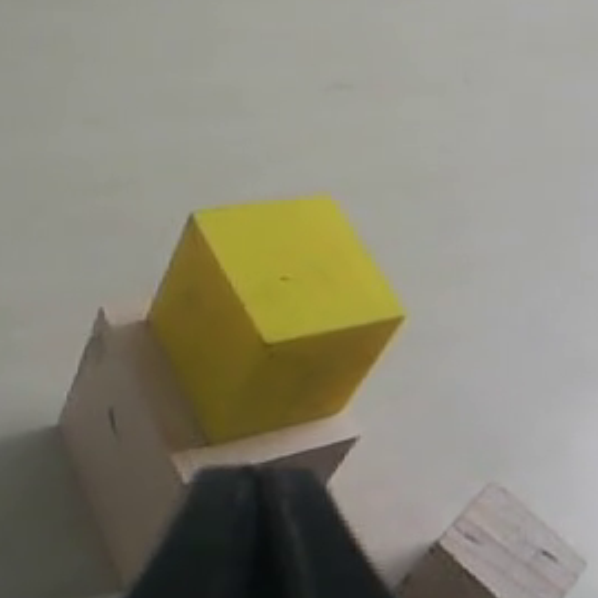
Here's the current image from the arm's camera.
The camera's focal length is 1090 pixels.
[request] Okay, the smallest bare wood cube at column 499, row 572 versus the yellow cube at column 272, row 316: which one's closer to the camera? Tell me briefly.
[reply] Should be the yellow cube.
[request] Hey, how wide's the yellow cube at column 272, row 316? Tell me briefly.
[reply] 7.8 cm or so.
